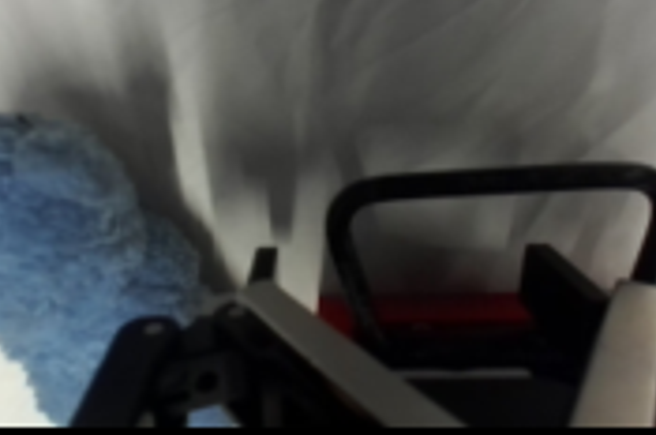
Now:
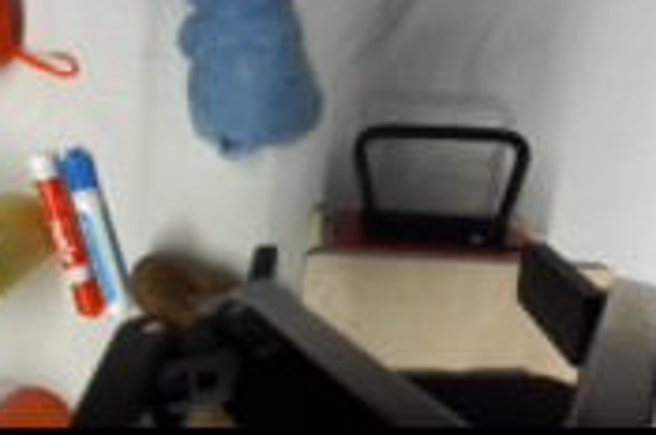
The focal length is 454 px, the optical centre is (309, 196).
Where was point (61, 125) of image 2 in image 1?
out of view
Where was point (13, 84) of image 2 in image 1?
out of view
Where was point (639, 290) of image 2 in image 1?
on the gripper
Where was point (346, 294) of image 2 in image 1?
out of view
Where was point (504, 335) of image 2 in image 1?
out of view
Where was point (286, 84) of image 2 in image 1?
hidden
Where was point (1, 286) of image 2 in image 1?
out of view
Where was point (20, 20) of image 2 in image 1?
out of view
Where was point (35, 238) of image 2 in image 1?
out of view
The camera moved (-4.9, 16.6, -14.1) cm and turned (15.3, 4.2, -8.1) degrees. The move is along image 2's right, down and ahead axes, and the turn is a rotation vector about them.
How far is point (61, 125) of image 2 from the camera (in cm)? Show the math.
Match in image 1: out of view, so can't triangulate
Estimated depth ≈ 31.9 cm
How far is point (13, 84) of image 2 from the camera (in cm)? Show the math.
Match in image 1: out of view, so can't triangulate
Estimated depth ≈ 31.5 cm
